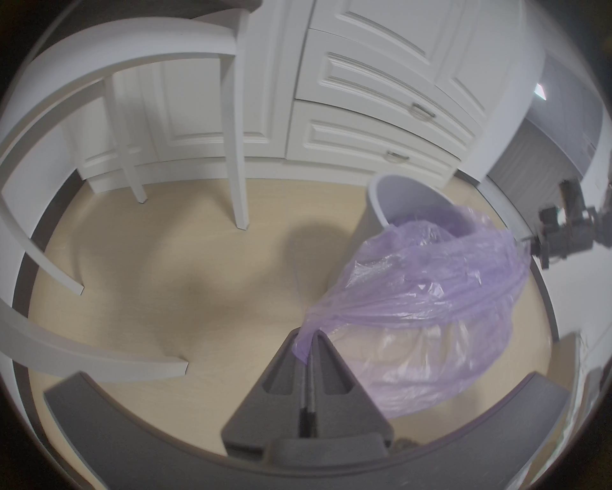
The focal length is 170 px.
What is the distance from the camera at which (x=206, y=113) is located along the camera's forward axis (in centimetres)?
31.2

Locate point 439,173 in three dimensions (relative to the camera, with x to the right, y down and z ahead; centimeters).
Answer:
(61.4, -33.4, 59.2)

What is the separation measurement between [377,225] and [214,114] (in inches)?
18.64

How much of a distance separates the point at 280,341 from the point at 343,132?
56.4 cm

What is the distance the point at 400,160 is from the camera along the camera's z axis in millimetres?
534

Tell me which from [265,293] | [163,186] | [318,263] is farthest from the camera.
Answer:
[163,186]

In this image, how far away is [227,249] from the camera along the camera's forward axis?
0.360 meters

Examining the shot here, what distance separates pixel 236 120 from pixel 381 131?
17.75 inches

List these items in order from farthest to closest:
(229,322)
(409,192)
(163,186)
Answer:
(163,186) > (229,322) > (409,192)

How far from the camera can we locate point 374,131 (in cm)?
43.4

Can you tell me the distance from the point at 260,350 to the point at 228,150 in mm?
350

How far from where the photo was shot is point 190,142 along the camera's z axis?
1.185 ft

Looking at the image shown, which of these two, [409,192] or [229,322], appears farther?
[229,322]

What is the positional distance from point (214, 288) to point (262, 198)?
0.956ft

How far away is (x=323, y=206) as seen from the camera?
0.509 m

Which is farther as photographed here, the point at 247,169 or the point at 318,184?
the point at 318,184

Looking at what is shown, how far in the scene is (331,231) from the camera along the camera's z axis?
456 millimetres

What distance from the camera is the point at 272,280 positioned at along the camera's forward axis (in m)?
0.340

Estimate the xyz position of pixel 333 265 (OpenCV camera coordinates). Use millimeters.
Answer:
(66, 47, 393)

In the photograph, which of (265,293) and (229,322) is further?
(265,293)

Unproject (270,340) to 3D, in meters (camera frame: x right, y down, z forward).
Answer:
(-0.064, 0.173, 0.271)

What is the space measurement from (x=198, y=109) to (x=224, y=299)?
1.531 feet

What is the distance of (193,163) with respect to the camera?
423 mm
